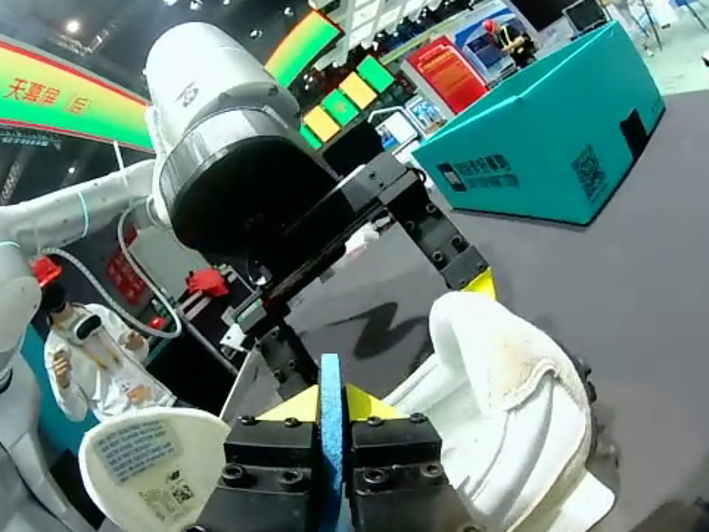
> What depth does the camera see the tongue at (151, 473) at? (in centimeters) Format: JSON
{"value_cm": 8.7}
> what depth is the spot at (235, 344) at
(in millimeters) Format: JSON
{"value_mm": 1929}
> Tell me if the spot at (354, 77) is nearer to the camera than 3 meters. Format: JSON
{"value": false}
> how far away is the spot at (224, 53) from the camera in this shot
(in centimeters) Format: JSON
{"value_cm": 18.4}
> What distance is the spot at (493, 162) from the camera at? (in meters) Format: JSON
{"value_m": 0.333}
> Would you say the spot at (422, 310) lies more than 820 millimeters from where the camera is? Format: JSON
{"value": false}
